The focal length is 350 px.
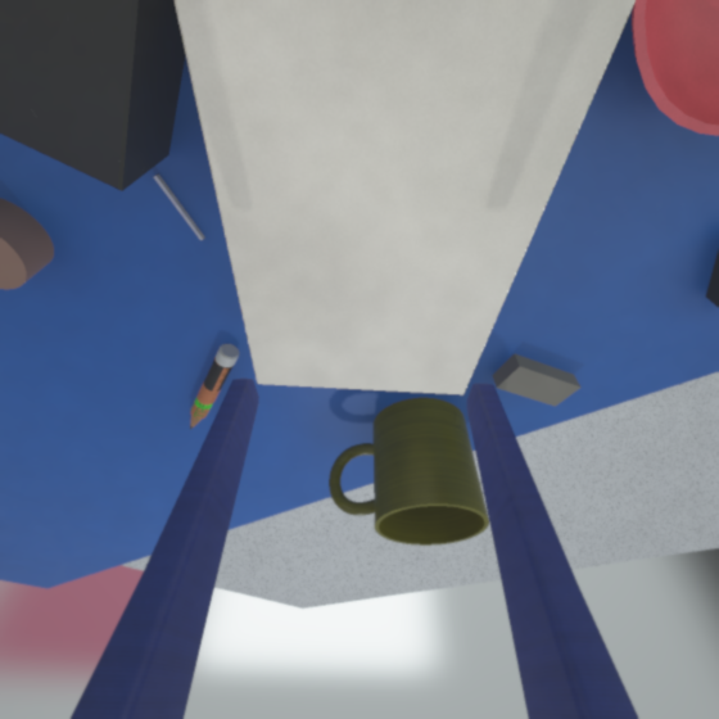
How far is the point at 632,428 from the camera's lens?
5.869 feet

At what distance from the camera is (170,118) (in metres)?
0.14

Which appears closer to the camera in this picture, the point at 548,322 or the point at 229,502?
the point at 229,502

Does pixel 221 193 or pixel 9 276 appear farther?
pixel 9 276

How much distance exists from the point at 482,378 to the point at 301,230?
187mm

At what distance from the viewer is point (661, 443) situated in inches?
74.32

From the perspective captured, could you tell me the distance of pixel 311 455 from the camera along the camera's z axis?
13.85 inches

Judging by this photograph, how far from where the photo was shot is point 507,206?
0.415 ft

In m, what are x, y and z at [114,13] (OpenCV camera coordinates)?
(-0.066, -0.094, 0.095)

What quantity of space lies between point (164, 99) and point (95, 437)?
317 millimetres

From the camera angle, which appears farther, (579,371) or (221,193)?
(579,371)

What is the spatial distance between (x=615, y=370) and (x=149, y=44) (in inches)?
12.29

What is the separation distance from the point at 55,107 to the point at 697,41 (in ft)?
0.72

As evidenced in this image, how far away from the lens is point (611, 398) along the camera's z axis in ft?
0.93

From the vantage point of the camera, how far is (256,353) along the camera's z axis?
181mm

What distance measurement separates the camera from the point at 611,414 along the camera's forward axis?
1.71 metres

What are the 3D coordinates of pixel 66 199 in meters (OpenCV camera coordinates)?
(-0.147, -0.080, 0.176)

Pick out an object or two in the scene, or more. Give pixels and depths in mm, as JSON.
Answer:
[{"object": "mug", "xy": [419, 475], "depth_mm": 239}, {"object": "box", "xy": [387, 170], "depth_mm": 119}, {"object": "marker", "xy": [213, 381], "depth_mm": 253}, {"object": "block", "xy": [91, 82], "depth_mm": 106}]
